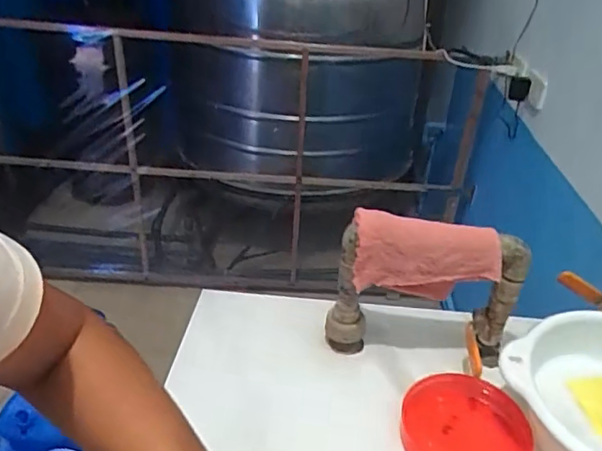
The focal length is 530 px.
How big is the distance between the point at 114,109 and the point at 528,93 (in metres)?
1.285

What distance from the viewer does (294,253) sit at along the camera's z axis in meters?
2.116

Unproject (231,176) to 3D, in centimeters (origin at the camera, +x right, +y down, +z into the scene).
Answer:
(-24.7, -17.3, 190.4)

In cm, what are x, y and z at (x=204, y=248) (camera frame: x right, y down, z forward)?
(-39.0, 9.5, 218.6)

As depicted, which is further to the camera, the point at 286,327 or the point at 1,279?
the point at 286,327

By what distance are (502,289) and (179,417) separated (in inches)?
14.08

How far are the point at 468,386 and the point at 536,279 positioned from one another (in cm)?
163.9

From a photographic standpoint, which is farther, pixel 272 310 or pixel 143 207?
pixel 143 207

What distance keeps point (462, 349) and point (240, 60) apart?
4.555 ft

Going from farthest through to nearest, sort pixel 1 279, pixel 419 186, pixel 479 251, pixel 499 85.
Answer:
1. pixel 419 186
2. pixel 499 85
3. pixel 479 251
4. pixel 1 279

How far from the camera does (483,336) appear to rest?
23.49 inches

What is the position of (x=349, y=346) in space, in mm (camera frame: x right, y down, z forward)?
(56, 140, 614)

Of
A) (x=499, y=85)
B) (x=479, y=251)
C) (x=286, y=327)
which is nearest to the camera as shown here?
(x=479, y=251)

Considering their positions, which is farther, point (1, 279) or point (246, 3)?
point (246, 3)

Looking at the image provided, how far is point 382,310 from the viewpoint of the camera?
0.695m

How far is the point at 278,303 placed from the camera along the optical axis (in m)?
0.687

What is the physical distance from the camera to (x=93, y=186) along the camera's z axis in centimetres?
204.9

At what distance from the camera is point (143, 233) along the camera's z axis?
214.0cm

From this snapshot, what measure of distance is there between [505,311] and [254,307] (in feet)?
0.998

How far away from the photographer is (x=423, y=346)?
64.3cm

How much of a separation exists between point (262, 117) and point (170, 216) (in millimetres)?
566

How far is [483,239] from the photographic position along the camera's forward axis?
529 mm

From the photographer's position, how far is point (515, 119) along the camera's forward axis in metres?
1.572
